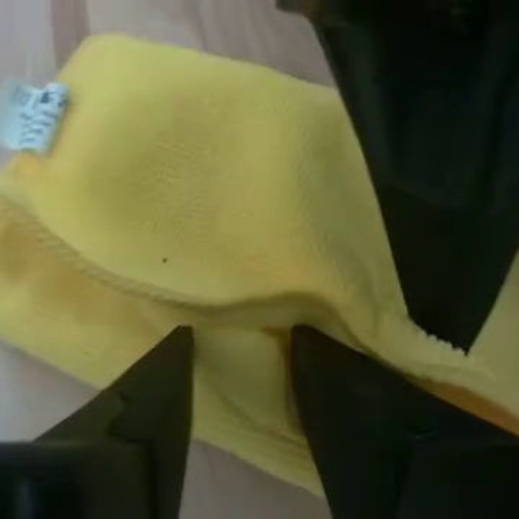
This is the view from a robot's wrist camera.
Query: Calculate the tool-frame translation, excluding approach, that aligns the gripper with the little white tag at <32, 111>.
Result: 6.6cm left, 4.8cm up
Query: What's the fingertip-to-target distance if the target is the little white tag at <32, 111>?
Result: 10.5cm
